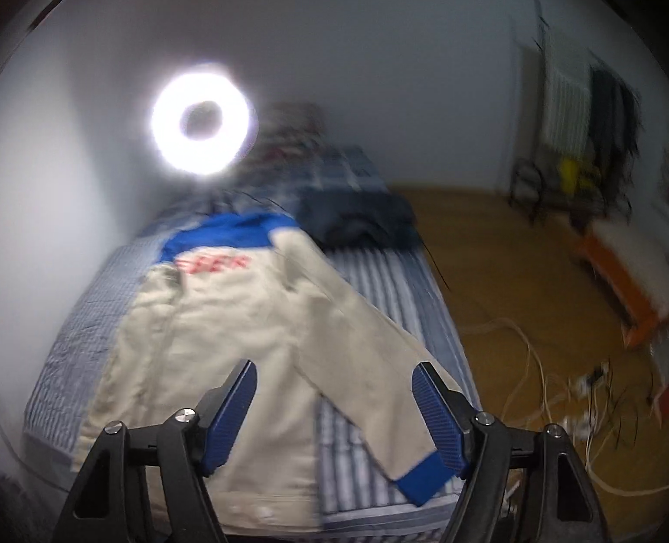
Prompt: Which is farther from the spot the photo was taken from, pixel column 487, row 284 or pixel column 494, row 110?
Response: Pixel column 494, row 110, by depth.

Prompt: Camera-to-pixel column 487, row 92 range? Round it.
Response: Estimated at 55 inches.

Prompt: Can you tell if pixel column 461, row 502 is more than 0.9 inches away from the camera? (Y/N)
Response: Y

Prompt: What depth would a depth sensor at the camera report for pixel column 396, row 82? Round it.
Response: Roughly 56 inches from the viewpoint.

